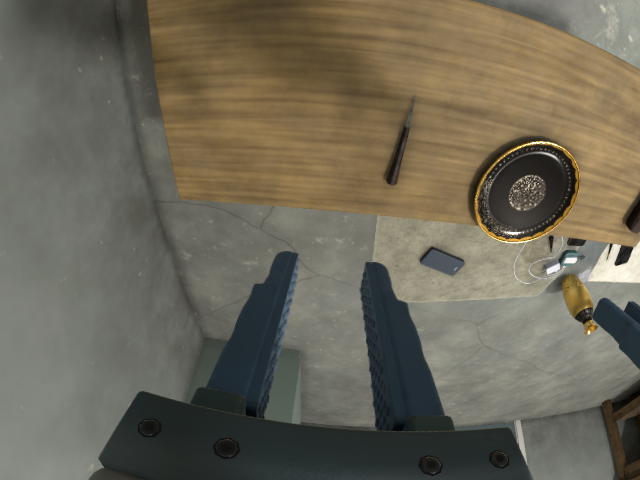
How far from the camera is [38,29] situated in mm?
343

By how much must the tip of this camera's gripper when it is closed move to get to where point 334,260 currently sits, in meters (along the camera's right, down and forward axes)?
(0.039, 0.046, 0.841)

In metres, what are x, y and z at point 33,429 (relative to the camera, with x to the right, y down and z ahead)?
(-0.557, 0.368, 0.394)

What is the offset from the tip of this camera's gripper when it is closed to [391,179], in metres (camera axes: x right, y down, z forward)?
(0.084, -0.092, 0.236)

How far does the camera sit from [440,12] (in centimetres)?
27.1

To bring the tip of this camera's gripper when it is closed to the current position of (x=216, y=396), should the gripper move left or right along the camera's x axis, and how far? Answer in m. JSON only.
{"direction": "left", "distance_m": 0.029}

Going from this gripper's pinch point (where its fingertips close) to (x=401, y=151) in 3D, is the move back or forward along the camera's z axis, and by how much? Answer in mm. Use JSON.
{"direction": "forward", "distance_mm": 212}

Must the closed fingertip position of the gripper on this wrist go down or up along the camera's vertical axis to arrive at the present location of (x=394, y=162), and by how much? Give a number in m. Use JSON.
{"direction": "up", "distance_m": 0.111}

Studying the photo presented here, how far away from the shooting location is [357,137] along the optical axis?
38.2 cm

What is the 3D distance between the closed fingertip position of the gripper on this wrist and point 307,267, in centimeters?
87.6

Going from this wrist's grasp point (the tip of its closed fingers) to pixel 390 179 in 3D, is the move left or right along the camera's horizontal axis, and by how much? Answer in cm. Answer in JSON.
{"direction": "right", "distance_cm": 8.3}

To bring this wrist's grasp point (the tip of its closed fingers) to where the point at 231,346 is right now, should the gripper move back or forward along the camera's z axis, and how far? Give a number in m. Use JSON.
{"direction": "back", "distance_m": 0.077}

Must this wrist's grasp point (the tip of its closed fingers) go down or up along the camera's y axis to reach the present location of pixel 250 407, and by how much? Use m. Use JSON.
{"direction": "down", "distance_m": 0.024}

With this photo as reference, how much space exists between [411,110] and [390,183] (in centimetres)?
9.8

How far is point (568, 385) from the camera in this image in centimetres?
165.6

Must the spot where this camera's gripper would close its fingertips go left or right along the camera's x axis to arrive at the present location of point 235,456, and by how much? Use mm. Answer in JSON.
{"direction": "left", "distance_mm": 20}

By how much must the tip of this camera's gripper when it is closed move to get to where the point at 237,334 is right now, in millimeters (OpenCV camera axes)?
(-31, 13, -71)

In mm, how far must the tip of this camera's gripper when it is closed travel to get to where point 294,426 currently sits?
114
